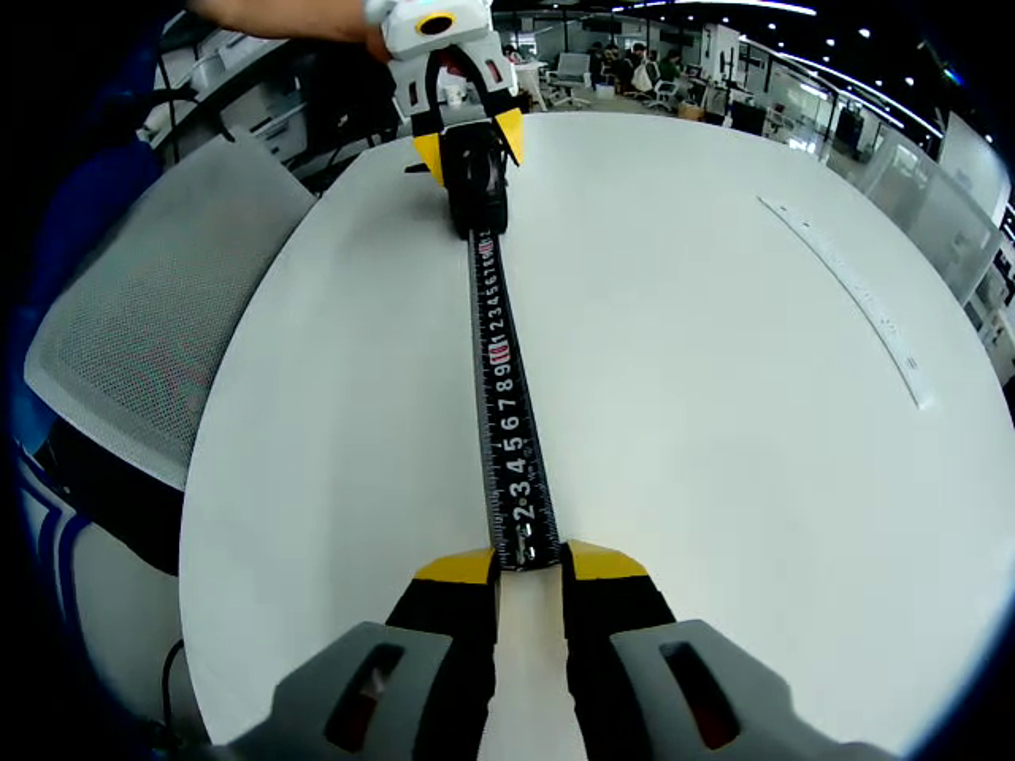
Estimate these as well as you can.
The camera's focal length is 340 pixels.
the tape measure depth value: 0.119 m
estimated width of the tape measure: 0.024 m
